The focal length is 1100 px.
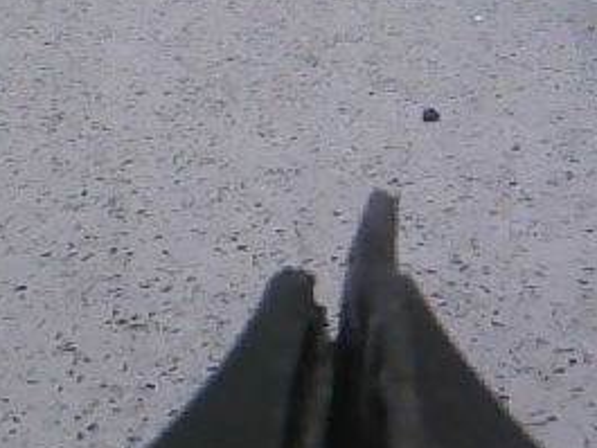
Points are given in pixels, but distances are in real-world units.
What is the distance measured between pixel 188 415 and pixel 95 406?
0.512 ft

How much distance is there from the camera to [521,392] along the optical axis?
239 millimetres

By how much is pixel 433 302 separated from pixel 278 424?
0.592ft

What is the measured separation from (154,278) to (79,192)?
0.159ft

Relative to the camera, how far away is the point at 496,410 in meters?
0.09

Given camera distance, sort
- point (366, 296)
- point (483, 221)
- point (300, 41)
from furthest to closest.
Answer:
point (300, 41) → point (483, 221) → point (366, 296)

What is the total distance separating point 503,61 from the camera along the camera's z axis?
37.3 cm

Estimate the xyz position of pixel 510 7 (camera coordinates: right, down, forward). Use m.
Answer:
(0.080, -0.082, 0.411)

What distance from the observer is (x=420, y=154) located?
322mm

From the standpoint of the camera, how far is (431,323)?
0.11 m

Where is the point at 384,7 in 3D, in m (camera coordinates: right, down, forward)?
(0.033, -0.082, 0.415)

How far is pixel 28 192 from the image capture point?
314 mm

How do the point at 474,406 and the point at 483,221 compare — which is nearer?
the point at 474,406

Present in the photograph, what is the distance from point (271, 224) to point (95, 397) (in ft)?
0.24

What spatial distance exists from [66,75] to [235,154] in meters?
0.08

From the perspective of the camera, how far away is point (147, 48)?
15.40 inches

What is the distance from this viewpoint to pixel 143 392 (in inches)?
9.59

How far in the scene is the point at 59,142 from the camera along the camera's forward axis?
336mm

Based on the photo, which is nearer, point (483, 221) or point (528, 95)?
point (483, 221)

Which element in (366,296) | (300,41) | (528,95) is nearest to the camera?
(366,296)

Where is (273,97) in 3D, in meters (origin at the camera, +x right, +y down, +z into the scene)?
(-0.008, -0.041, 0.357)

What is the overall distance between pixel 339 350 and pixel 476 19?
30.1cm
